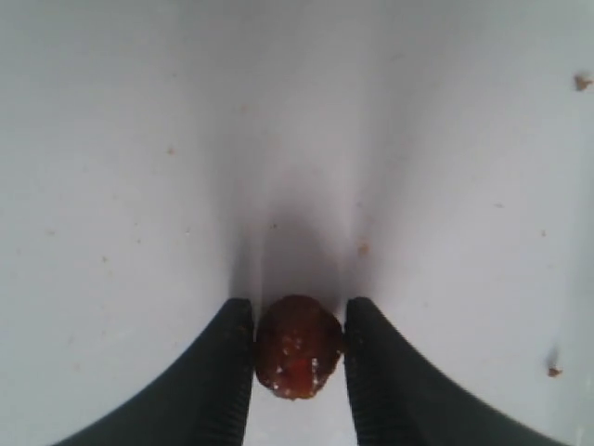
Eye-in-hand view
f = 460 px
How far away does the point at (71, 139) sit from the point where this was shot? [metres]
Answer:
The depth of the point at (71, 139) is 0.117 meters.
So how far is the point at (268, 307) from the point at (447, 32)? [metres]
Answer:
The distance of the point at (268, 307) from the point at (447, 32) is about 0.087 meters.
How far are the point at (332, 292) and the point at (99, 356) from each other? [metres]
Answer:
Going straight from the point at (332, 292) to the point at (99, 356) covers 0.065 meters.
